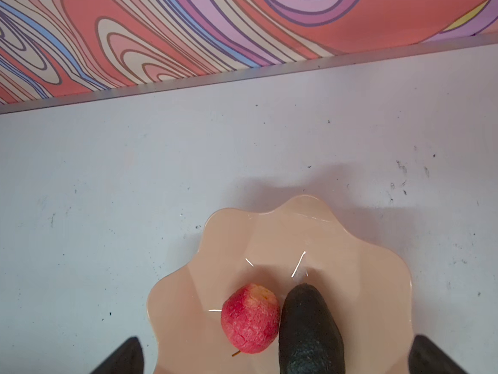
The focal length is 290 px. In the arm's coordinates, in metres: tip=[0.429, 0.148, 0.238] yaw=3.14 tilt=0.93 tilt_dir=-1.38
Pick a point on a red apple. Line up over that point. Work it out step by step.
Red apple: pixel (249, 316)
Going straight down, the gripper lands at: (318, 339)
Gap right in the picture ≈ -0.061 m
Gap up in the picture ≈ 0.018 m
Picture right, in the arm's axes = (cos(yaw), sin(yaw)) = (cos(3.14), sin(3.14)) = (-1.000, 0.002)
Picture up, in the arm's axes = (-sin(yaw), cos(yaw)) = (-0.002, -1.000)
Move = gap right * picture right + gap up * picture up = -0.061 * (-1.000, 0.002) + 0.018 * (-0.002, -1.000) = (0.061, -0.018) m
Target = tip + move = (0.429, 0.148) + (0.061, -0.018) = (0.490, 0.130) m
Distance to move = sqrt(0.061^2 + (-0.018)^2) = 0.064 m
Lined up before the move (within 0.02 m)? 0.064 >= 0.02, so no
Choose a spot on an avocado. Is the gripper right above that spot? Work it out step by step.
Avocado: pixel (312, 348)
Going straight down, the gripper lands at: (318, 339)
Gap right in the picture ≈ -0.006 m
Gap up in the picture ≈ -0.006 m
Picture right, in the arm's axes = (cos(yaw), sin(yaw)) = (cos(3.14), sin(3.14)) = (-1.000, 0.002)
Picture up, in the arm's axes = (-sin(yaw), cos(yaw)) = (-0.002, -1.000)
Move = gap right * picture right + gap up * picture up = -0.006 * (-1.000, 0.002) + (-0.006) * (-0.002, -1.000) = (0.006, 0.006) m
Target = tip + move = (0.429, 0.148) + (0.006, 0.006) = (0.435, 0.154) m
Distance to move = sqrt(0.006^2 + 0.006^2) = 0.008 m
Lined up (within 0.02 m)? 0.008 < 0.02, so yes
